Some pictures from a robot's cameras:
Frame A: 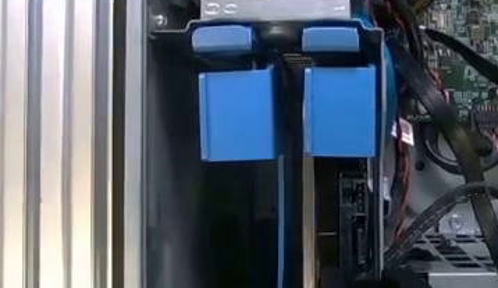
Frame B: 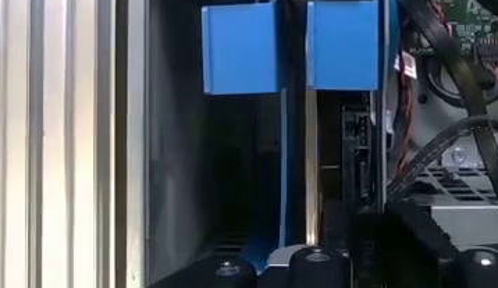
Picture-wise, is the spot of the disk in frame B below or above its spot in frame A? above
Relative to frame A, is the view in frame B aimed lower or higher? lower
